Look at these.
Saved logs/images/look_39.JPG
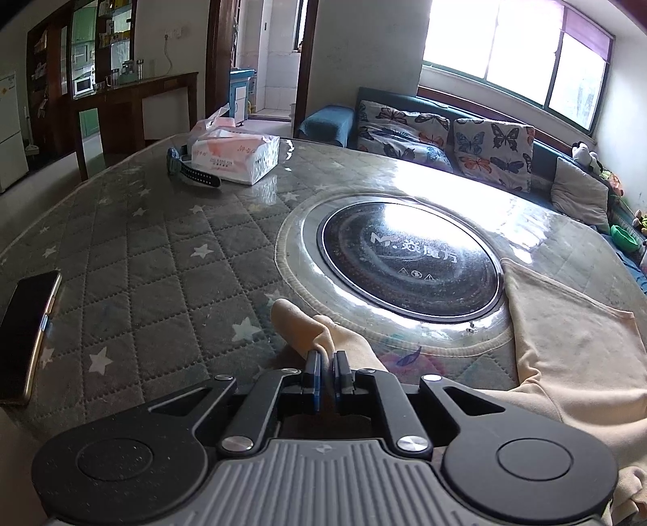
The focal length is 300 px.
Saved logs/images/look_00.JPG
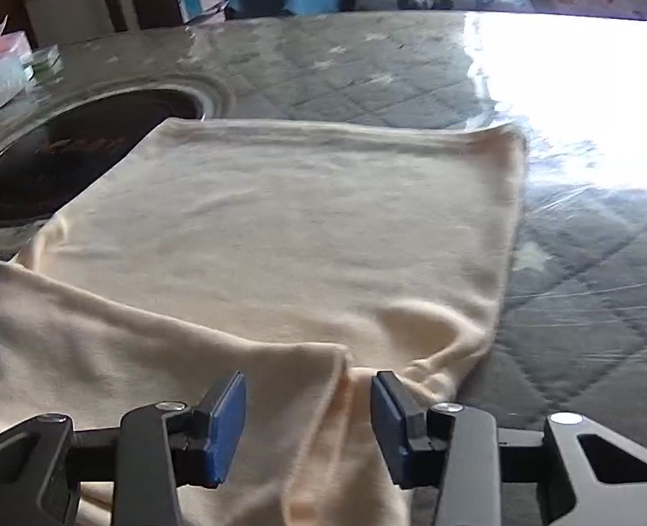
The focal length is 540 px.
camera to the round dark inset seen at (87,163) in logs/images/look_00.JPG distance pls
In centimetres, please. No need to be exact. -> 42cm.
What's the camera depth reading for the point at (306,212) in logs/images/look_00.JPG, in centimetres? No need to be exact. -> 30cm.
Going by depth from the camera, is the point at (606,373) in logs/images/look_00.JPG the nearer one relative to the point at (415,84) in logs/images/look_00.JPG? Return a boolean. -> True
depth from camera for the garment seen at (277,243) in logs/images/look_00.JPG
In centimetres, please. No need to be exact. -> 28cm.
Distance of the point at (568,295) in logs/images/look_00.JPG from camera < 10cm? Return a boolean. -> False
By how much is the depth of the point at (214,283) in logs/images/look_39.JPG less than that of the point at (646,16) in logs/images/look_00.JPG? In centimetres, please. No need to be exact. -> 120cm.
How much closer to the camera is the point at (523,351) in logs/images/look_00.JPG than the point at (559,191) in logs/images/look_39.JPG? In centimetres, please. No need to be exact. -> 144cm.
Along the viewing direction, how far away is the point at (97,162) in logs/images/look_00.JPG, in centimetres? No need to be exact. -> 42cm.
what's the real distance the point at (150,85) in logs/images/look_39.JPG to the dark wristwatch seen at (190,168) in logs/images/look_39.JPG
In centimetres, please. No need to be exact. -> 180cm.
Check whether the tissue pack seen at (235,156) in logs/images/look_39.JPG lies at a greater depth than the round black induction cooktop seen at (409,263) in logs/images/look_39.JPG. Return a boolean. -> True
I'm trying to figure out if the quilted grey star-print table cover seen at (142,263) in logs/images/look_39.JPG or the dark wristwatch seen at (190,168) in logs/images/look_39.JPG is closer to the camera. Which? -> The quilted grey star-print table cover.
